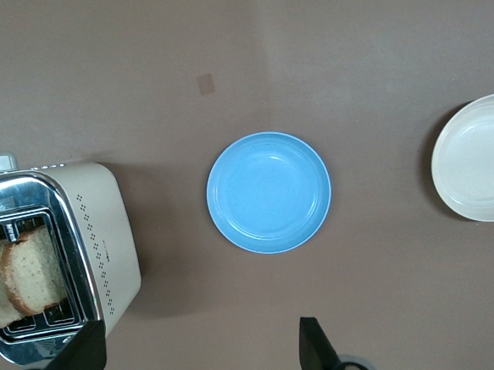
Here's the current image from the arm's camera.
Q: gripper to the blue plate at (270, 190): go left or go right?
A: right
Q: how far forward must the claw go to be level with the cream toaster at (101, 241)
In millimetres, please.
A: 275
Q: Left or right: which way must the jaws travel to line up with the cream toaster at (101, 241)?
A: left
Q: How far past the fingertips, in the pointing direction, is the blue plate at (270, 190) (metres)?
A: 0.384
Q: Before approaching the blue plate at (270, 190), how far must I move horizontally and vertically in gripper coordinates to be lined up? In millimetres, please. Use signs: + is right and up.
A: (84, 47)
